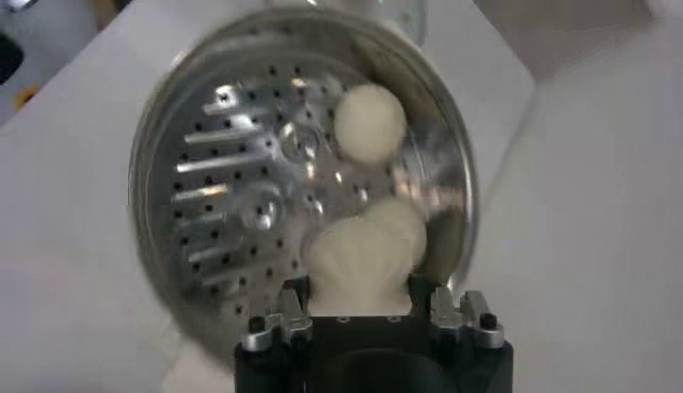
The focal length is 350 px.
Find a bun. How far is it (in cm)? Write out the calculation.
Pixel: (370, 121)
Edges: (350, 158), (388, 91)
Size in pixels = √((388 − 350)² + (158 − 91)²) = 77 px
True size ≈ 7.1 cm
Distance = focal length × true size / size in pixels = 350 × 7.1 / 77 = 32.3 cm
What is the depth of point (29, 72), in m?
0.77
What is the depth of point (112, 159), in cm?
39.7
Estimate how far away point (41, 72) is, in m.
0.78
